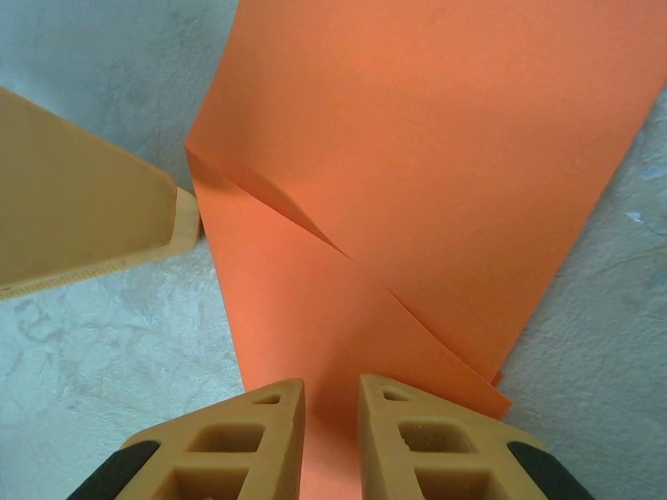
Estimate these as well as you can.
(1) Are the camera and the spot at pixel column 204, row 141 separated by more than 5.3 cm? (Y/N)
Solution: Y
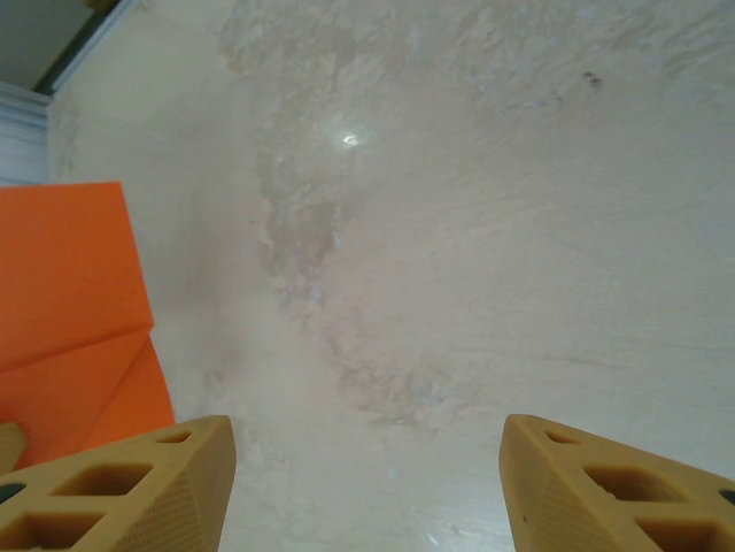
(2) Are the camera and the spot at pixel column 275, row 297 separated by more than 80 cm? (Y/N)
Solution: N
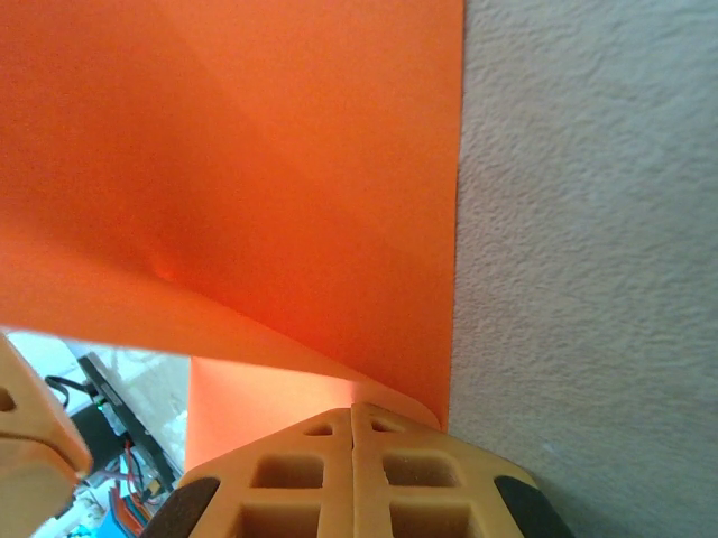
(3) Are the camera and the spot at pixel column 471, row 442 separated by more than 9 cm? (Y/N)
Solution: N
